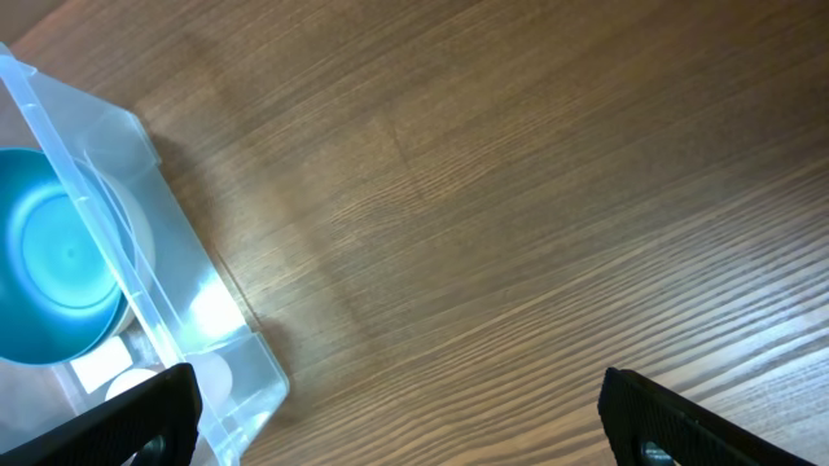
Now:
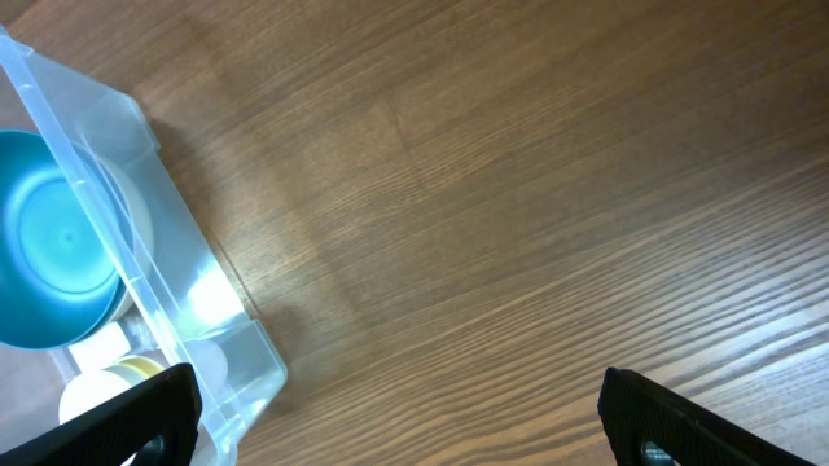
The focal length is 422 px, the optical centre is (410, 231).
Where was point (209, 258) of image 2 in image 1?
[210, 271]
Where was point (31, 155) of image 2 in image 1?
[34, 173]
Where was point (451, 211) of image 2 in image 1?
[450, 221]
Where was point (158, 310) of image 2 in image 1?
[160, 323]
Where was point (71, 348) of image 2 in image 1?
[74, 364]
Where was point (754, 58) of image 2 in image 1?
[746, 66]
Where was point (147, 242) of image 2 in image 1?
[148, 256]
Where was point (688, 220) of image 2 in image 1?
[686, 227]
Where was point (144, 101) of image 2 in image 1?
[145, 117]
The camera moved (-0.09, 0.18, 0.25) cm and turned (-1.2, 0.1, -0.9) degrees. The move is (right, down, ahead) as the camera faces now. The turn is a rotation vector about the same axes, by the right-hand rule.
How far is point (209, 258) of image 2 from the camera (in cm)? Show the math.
Same point in image 1: (210, 271)
Lens distortion: small
Without the rotation = (210, 271) rotated by (1.2, -0.1, 0.9) degrees = (209, 259)
Disparity in y = 259 - 258 = 1 px, too small to triangulate
Depth ≈ 41.8 cm
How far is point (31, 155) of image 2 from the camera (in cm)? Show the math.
Same point in image 1: (34, 173)
Lens distortion: small
Without the rotation = (34, 173) rotated by (1.2, -0.1, 0.9) degrees = (32, 158)
Disparity in y = 158 - 155 = 3 px, too small to triangulate
Depth ≈ 39.7 cm
